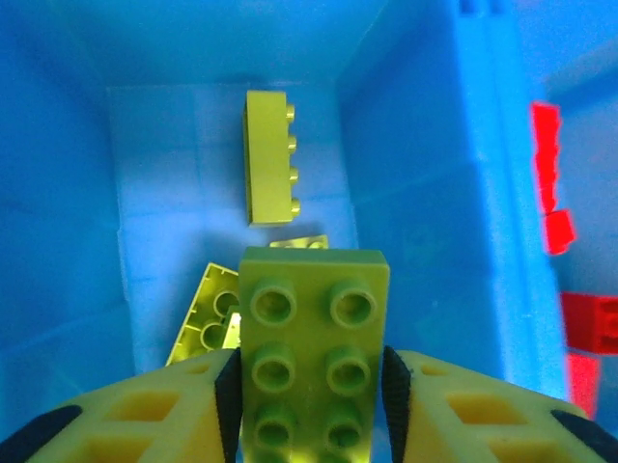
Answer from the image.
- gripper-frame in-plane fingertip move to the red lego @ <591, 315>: right 15.6 centimeters; down 6.5 centimeters
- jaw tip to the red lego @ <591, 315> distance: 19.6 centimeters
